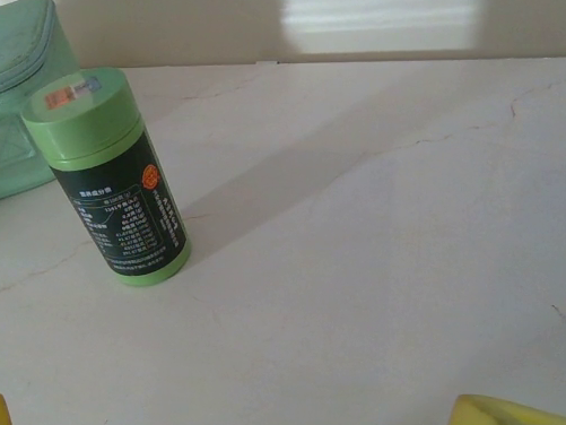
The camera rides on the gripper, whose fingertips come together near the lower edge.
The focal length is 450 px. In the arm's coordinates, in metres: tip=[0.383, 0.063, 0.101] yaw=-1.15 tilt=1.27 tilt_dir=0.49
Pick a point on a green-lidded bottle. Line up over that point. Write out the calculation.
Green-lidded bottle: pixel (110, 180)
Going straight down, the gripper lands: below the picture
Error right in the picture ≈ -0.060 m
Error up in the picture ≈ 0.126 m
Picture right, in the arm's axes = (cos(yaw), sin(yaw)) = (cos(-1.15), sin(-1.15)) = (0.408, -0.913)
Picture up, in the arm's axes = (-sin(yaw), cos(yaw)) = (0.913, 0.408)
Move = error right × picture right + error up × picture up = -0.060 × (0.408, -0.913) + 0.126 × (0.913, 0.408) = (0.091, 0.106) m
Goal = tip + move = (0.383, 0.063) + (0.091, 0.106) = (0.474, 0.169) m
Length of the move = √(0.091² + 0.106²) = 0.140 m
Lined up already (within 0.02 m)? 0.140 ≥ 0.02, so no
